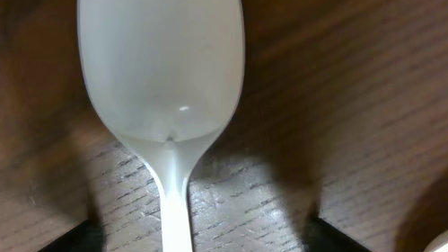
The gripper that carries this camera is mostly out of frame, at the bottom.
Question: Estimate the distance from the fingertips to the spoon at (160, 21). In centimetres, please.
Answer: 6.8 cm in a straight line.

